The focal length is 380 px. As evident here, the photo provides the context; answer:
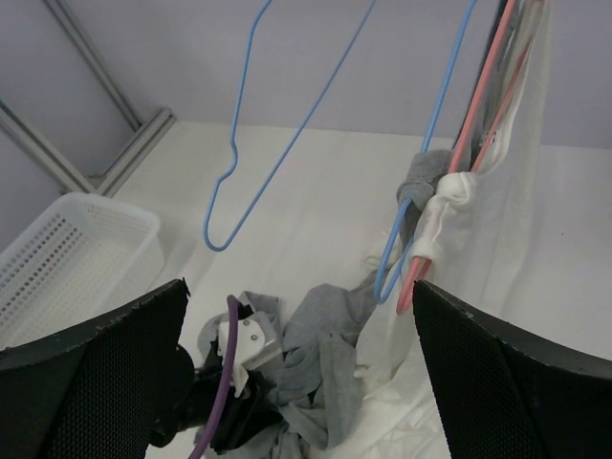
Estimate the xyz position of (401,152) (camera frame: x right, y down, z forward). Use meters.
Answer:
(0.189, -0.159, 0.742)

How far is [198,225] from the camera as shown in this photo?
2.414 ft

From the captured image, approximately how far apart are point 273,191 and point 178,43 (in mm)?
375

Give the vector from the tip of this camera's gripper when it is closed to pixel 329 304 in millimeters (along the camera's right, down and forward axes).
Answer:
(36, 79, 370)

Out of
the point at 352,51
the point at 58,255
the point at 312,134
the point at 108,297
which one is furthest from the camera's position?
the point at 312,134

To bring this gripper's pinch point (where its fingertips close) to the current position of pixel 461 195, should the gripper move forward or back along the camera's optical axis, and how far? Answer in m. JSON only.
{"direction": "forward", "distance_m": 0.057}

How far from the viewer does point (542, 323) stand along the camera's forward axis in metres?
0.493

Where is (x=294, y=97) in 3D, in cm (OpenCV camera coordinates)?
(-2.5, -28.6, 78.9)

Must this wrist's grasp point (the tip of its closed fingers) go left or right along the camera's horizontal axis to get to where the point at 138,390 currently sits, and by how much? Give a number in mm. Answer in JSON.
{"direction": "left", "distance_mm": 44}

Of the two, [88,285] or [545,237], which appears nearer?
[545,237]

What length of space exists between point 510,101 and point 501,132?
3.2 cm

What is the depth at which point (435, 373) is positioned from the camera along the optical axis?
0.124m

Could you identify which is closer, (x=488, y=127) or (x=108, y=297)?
(x=488, y=127)

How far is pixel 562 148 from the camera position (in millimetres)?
665

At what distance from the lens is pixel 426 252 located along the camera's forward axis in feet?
0.642

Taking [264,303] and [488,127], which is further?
[264,303]

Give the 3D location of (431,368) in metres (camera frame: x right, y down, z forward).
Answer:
(0.043, 0.047, 0.128)

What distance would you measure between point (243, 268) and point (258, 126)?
1.294ft

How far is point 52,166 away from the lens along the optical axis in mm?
710

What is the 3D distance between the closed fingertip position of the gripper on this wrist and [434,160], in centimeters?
11.9

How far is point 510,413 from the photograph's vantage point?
7.9 centimetres

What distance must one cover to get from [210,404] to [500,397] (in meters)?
0.330

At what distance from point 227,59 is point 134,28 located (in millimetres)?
214

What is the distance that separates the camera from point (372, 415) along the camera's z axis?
16.53 inches

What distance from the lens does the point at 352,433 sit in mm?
420

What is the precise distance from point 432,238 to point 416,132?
616mm

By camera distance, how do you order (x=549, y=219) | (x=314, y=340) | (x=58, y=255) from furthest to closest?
1. (x=58, y=255)
2. (x=549, y=219)
3. (x=314, y=340)
